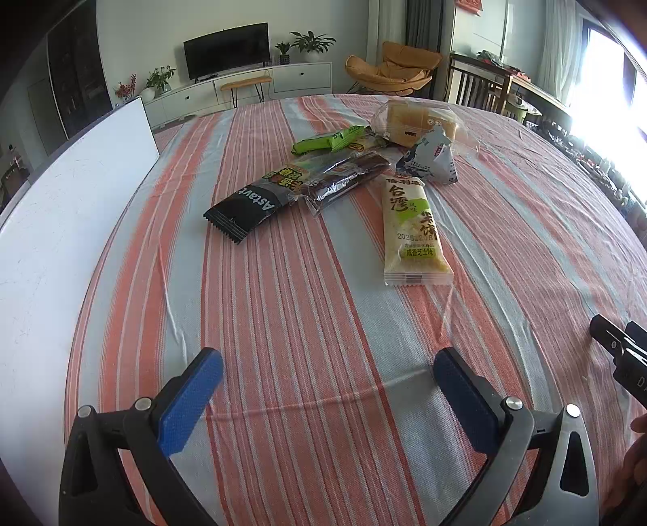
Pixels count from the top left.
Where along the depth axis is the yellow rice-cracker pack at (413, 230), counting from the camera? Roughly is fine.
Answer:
Roughly 0.14 m.
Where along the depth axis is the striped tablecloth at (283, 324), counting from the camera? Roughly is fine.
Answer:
Roughly 0.12 m.
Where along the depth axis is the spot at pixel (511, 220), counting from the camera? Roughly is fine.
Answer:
Roughly 0.18 m.
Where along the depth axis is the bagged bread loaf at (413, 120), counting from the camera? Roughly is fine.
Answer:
Roughly 0.20 m.
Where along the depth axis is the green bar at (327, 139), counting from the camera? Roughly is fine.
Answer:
Roughly 0.19 m.
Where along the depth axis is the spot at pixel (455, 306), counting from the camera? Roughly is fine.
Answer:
Roughly 0.13 m.
